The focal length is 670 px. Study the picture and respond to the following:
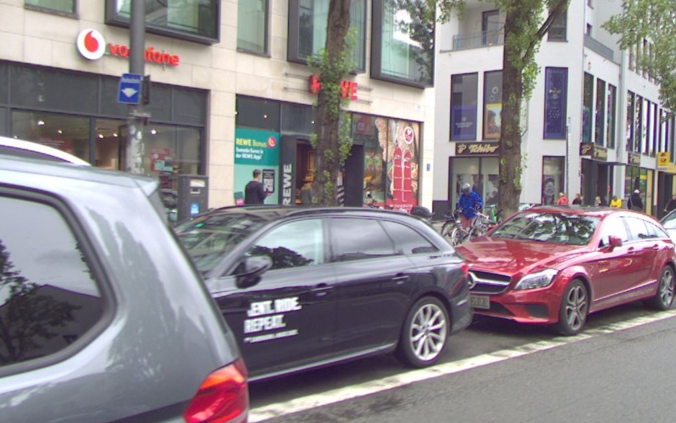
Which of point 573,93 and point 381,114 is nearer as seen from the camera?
point 381,114

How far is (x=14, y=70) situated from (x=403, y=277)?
476 inches

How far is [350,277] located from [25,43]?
39.8 ft

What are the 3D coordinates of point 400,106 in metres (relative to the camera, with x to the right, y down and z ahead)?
(2.24, -3.62, 23.71)

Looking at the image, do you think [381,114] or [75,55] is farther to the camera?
[381,114]

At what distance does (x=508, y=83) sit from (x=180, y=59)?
27.5 ft

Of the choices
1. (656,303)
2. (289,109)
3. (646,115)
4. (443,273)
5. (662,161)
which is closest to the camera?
(443,273)

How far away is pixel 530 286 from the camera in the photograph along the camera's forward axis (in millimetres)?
7436

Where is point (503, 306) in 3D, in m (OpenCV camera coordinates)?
(1.89, 1.04, 7.68)

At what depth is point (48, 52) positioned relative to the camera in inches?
582

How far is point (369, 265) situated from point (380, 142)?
17.7 metres

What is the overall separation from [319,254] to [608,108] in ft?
118

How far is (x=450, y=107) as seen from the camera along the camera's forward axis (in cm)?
3635

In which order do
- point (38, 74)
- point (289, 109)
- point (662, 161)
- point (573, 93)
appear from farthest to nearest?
1. point (662, 161)
2. point (573, 93)
3. point (289, 109)
4. point (38, 74)

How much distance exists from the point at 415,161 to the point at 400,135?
1.28 m

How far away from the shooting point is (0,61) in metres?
14.2

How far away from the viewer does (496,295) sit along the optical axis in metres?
7.60

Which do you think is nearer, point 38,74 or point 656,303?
point 656,303

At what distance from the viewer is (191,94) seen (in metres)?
17.8

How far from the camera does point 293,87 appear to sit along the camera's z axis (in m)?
20.0

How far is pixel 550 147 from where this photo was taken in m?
33.5

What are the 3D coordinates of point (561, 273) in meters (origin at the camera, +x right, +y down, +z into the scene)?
(2.48, 0.67, 7.50)

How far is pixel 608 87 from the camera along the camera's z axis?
3738 centimetres
